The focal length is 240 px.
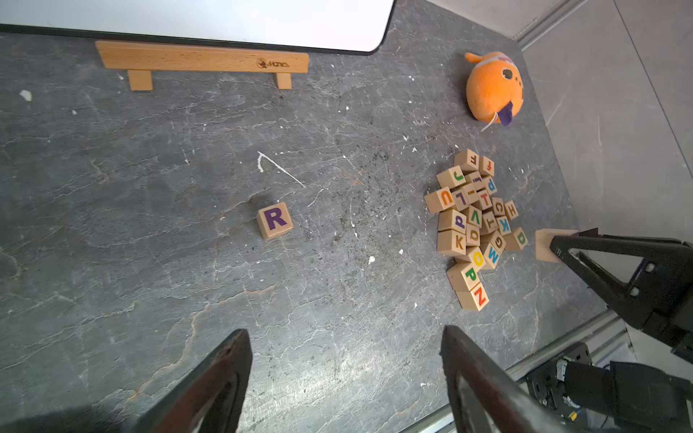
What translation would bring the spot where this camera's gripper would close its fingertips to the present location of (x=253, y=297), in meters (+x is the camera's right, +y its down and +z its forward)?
(-0.099, 0.038, 0.163)

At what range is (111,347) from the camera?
205mm

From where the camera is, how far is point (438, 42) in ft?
1.735

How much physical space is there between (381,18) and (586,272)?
1.145 ft

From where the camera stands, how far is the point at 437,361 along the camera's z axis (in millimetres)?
337

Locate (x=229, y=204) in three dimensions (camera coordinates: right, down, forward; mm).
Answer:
(-129, -4, 269)

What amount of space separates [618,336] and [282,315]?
764mm

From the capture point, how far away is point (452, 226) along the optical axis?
14.59 inches

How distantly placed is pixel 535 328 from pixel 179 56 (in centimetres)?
64.5

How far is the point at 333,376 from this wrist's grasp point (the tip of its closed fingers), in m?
0.221

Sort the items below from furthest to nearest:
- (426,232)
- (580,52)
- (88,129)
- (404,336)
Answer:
(580,52) > (426,232) > (404,336) > (88,129)

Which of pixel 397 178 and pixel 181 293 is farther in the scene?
pixel 397 178

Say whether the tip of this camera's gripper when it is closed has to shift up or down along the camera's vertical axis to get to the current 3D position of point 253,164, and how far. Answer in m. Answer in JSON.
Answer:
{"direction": "up", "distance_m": 0.099}

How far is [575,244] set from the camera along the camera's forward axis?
0.223 m

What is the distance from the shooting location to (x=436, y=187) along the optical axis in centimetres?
41.6

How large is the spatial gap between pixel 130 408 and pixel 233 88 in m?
0.315

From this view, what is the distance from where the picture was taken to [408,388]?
0.309 metres

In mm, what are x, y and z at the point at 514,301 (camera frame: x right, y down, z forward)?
(304, 157, 435)

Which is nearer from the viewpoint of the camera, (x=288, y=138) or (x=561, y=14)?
(x=288, y=138)

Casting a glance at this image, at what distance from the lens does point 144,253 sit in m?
0.228

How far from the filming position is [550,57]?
0.670m

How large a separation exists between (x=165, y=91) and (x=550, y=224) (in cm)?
73.9

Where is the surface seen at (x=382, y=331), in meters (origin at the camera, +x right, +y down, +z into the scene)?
(0.048, 0.149, 0.313)

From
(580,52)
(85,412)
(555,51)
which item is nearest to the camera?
(85,412)

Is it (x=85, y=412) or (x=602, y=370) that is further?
(x=602, y=370)

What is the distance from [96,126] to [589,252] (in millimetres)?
495

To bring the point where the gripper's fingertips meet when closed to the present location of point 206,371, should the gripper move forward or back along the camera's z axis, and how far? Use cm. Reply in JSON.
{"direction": "back", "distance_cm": 2.1}
